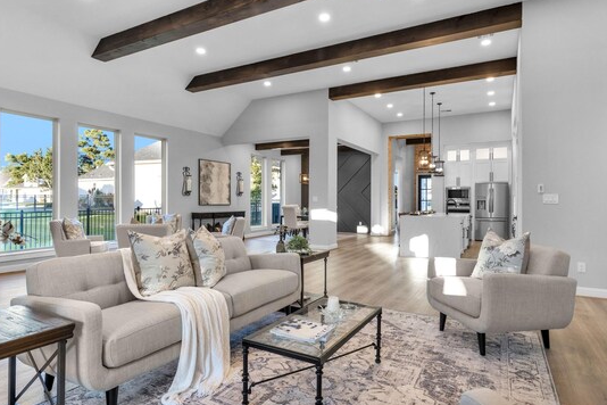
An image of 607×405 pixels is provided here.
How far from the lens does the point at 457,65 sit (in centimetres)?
660

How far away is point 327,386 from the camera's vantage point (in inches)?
86.4

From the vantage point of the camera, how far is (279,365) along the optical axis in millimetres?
2466

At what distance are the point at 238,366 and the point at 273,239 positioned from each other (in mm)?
8409

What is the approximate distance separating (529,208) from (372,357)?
3.19m

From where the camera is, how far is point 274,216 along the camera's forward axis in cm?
1334

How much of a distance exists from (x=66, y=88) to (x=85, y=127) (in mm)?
968

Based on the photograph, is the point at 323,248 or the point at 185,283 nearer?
the point at 185,283

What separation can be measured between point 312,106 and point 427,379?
6859mm

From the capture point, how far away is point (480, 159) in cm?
950

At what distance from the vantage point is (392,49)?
214 inches

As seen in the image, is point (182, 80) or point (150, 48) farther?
point (182, 80)

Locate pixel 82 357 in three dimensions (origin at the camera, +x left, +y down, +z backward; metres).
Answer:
(1.09, 0.77, -1.80)

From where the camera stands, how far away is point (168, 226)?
228 inches

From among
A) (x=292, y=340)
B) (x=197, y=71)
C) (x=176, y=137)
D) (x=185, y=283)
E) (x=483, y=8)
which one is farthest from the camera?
(x=176, y=137)

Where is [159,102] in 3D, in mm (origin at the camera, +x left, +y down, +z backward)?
(3113, -2155, -7916)

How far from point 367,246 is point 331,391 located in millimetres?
6684

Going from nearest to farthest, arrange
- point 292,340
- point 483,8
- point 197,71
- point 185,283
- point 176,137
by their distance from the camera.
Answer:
point 292,340
point 185,283
point 483,8
point 197,71
point 176,137

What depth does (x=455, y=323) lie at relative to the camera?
10.8 feet

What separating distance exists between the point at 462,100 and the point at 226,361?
27.6ft

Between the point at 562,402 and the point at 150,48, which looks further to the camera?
the point at 150,48

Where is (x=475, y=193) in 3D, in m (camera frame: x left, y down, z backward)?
(-4.61, -0.22, -9.39)

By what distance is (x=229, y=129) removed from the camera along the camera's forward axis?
9931mm
